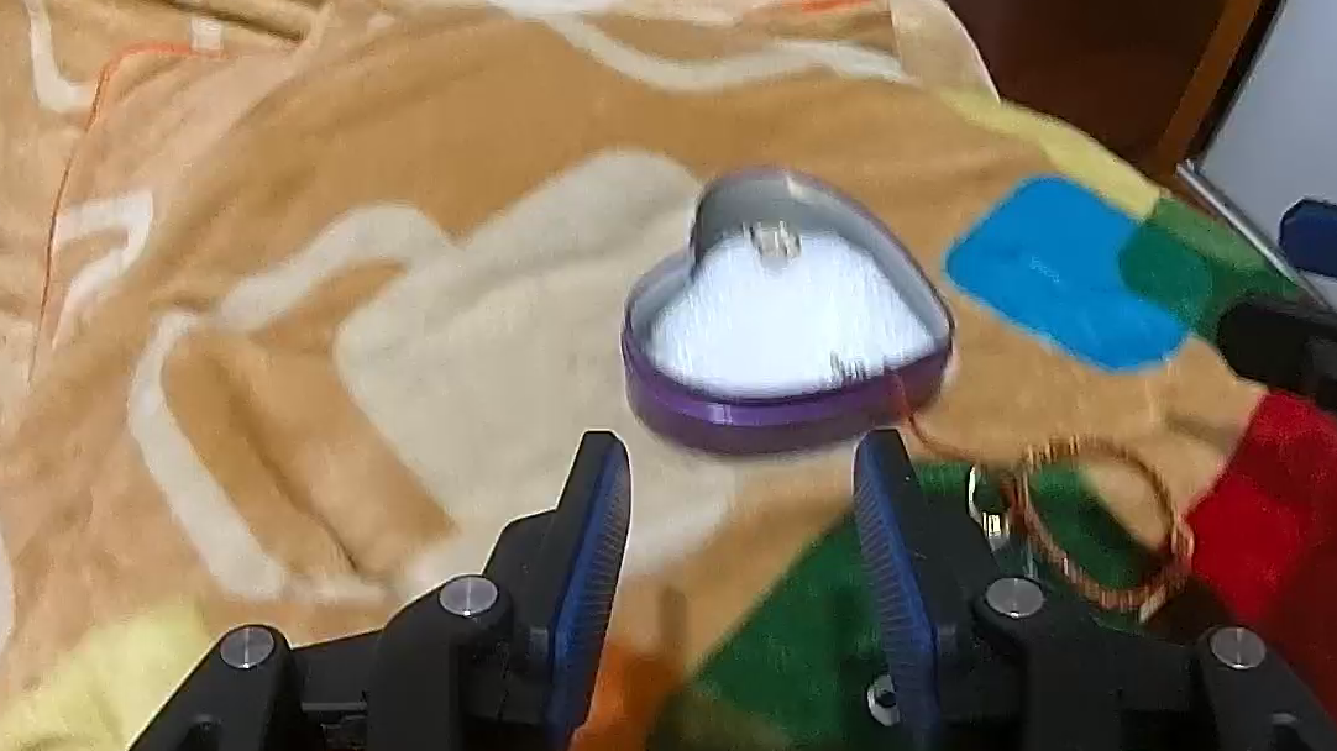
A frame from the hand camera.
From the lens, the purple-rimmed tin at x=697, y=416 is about 21.8 centimetres away.
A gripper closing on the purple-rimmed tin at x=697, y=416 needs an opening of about 8.9 centimetres.
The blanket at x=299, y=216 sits 26.1 centimetres from the camera.
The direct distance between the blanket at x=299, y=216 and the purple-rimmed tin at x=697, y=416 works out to 17.8 centimetres.
